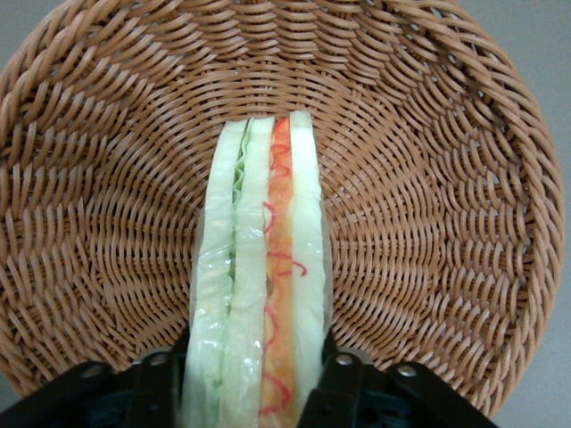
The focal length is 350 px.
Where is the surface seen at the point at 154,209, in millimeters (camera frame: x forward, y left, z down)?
(205, 79, -5)

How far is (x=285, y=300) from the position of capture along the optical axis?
0.121 metres

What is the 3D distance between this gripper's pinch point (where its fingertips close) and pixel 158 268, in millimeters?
85

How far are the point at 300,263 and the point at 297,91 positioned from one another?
0.361 ft

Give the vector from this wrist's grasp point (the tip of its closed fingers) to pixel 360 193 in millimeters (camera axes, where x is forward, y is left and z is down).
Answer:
(40, -55, -67)

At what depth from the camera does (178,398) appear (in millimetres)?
102

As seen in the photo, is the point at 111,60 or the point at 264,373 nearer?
the point at 264,373

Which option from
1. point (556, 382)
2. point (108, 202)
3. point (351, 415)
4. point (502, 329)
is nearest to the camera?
point (351, 415)

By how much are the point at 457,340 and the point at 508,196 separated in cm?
8.7

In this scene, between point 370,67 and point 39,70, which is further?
point 370,67

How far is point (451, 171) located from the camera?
195mm

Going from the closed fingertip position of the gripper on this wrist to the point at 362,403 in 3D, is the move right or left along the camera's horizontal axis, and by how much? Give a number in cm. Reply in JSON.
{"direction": "right", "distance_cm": 3.4}

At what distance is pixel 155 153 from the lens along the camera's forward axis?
200mm

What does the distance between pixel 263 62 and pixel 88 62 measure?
8.7cm

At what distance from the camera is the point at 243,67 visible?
0.192 meters

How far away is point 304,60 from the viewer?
0.626 feet

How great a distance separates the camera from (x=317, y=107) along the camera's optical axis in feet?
0.638

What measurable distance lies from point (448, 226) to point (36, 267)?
9.28 inches

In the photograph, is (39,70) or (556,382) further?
(556,382)

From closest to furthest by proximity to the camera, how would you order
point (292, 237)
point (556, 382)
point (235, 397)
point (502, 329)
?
point (235, 397), point (292, 237), point (502, 329), point (556, 382)

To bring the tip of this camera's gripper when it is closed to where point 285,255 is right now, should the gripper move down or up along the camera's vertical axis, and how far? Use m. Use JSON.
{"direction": "up", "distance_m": 0.039}

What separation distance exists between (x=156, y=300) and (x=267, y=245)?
0.390 ft

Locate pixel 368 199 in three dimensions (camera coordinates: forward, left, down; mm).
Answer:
(204, -47, -11)

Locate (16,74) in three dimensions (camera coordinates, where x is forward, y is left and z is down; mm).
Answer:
(152, 120, -64)

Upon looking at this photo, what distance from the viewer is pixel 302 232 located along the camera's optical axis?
0.435 ft

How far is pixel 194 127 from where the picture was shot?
19.8 centimetres

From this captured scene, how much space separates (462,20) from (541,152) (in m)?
0.070
